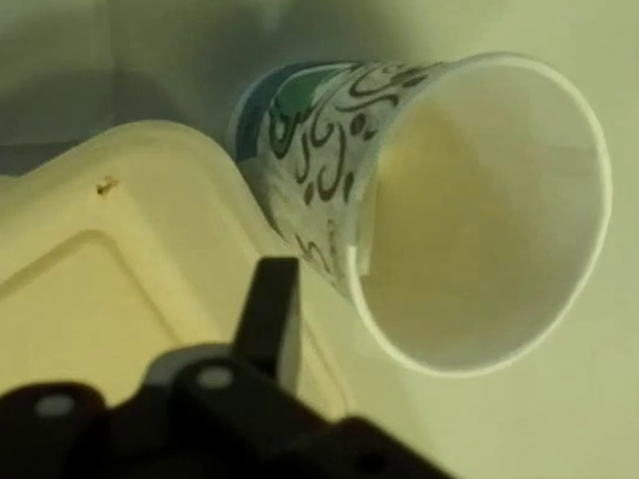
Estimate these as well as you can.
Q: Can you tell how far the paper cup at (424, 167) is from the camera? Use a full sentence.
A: The distance between the lens and the paper cup at (424, 167) is 30.9 cm.
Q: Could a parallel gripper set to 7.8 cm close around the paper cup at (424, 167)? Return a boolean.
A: false
